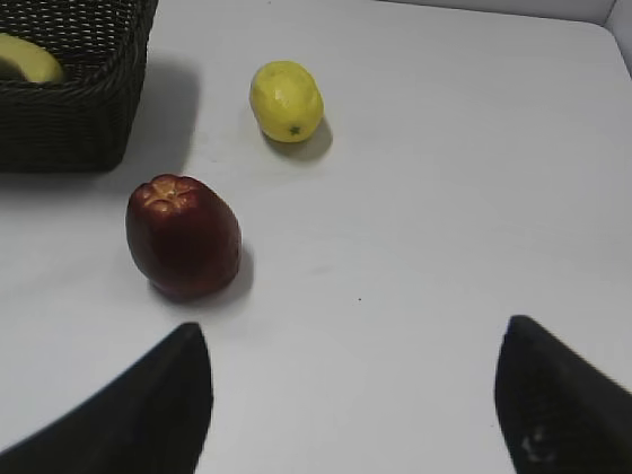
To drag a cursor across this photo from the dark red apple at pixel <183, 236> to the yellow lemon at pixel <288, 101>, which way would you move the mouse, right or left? Right
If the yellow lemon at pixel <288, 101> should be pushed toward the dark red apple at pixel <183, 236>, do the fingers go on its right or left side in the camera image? Right
